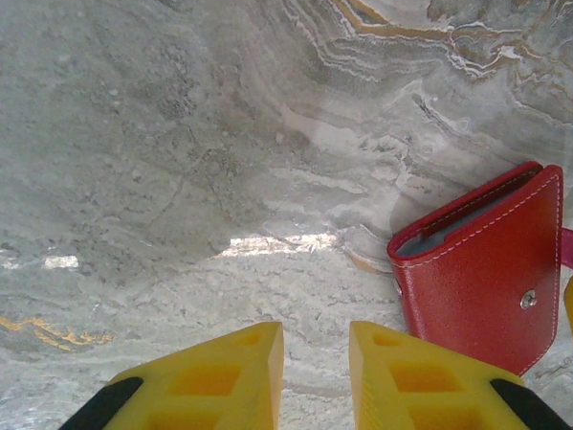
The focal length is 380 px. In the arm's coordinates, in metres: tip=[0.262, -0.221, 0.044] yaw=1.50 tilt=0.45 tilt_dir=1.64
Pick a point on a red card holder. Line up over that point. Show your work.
Red card holder: pixel (476, 264)
Spot straight below the gripper: (273, 277)
Gap right in the image ≈ 0.069 m
Gap up in the image ≈ -0.003 m
Image right, in the arm's axes = (cos(yaw), sin(yaw)) = (cos(1.50), sin(1.50)) = (0.071, 0.997)
Image up, in the arm's axes = (-sin(yaw), cos(yaw)) = (-0.997, 0.071)
Move = gap right × image right + gap up × image up = 0.069 × (0.071, 0.997) + (-0.003) × (-0.997, 0.071) = (0.008, 0.069) m
Goal = tip + move = (0.262, -0.221) + (0.008, 0.069) = (0.270, -0.152) m
Distance to move = √(0.008² + 0.069²) = 0.069 m
Lined up before moving (within 0.02 m)? 0.069 ≥ 0.02, so no
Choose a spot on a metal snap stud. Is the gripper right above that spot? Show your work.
Metal snap stud: pixel (528, 301)
Spot straight below the gripper: (273, 277)
Gap right in the image ≈ 0.105 m
Gap up in the image ≈ -0.031 m
Image right, in the arm's axes = (cos(yaw), sin(yaw)) = (cos(1.50), sin(1.50)) = (0.071, 0.997)
Image up, in the arm's axes = (-sin(yaw), cos(yaw)) = (-0.997, 0.071)
Move = gap right × image right + gap up × image up = 0.105 × (0.071, 0.997) + (-0.031) × (-0.997, 0.071) = (0.038, 0.102) m
Goal = tip + move = (0.262, -0.221) + (0.038, 0.102) = (0.300, -0.119) m
Distance to move = √(0.038² + 0.102²) = 0.109 m
Lined up (within 0.02 m)? 0.109 ≥ 0.02, so no
